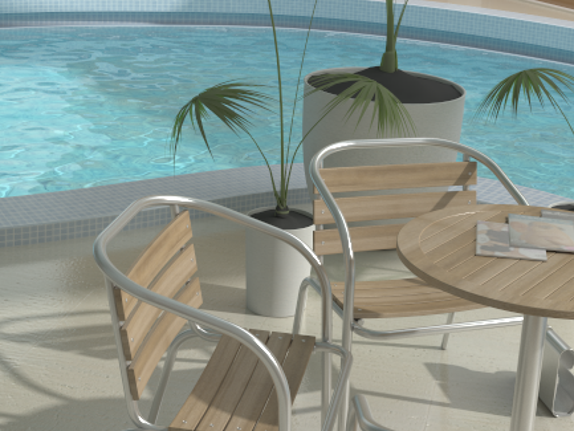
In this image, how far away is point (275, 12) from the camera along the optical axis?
10846 mm

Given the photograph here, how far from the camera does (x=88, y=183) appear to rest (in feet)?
20.4

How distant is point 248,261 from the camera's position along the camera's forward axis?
13.4 feet

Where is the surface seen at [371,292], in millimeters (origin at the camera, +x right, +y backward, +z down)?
(246, -3410, 221)

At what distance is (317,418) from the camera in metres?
3.44

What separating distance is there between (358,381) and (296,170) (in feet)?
6.40

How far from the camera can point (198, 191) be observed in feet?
16.7

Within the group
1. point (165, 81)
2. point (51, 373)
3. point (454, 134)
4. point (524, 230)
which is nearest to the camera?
point (524, 230)

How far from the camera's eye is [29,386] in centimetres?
355

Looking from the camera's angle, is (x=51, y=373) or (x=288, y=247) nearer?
(x=51, y=373)

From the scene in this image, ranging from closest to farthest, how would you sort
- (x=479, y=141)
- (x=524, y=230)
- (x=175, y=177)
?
1. (x=524, y=230)
2. (x=175, y=177)
3. (x=479, y=141)

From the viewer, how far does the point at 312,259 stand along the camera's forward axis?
3036 millimetres

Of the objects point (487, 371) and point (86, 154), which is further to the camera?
point (86, 154)

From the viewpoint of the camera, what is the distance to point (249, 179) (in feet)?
17.4

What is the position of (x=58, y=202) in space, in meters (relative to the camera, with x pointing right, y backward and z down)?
(-0.91, -4.87, -0.06)

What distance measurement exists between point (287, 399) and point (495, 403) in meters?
1.25

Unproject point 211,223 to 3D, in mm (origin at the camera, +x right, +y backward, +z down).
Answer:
(-311, -4963, 31)

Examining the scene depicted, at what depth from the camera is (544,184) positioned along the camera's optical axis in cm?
665

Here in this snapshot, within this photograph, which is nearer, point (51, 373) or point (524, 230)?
point (524, 230)

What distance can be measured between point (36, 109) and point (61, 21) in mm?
2975

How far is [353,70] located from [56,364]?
6.42 feet

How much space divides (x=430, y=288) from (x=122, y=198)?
1.87 meters

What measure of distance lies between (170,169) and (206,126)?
95 cm
